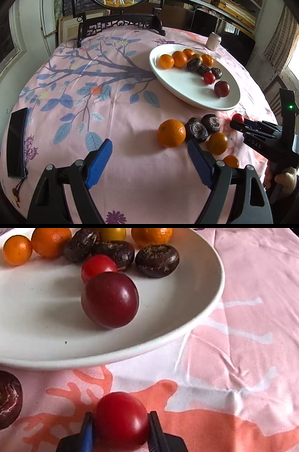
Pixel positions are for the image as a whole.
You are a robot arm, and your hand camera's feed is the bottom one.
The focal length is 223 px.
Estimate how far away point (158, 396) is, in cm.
13.7
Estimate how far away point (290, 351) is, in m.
0.150
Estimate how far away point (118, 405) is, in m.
0.109
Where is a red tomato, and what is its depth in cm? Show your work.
Position in the image: (122, 419)
Opposite edges: (121, 391), (121, 448)
Apparent size = 448 - 391 = 57 px
Real size ≈ 2.9 cm
Depth = focal length × real size / apparent size = 223 × 2.9 / 57 = 11.3 cm
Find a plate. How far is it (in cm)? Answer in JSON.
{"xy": [10, 329], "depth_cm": 16.2}
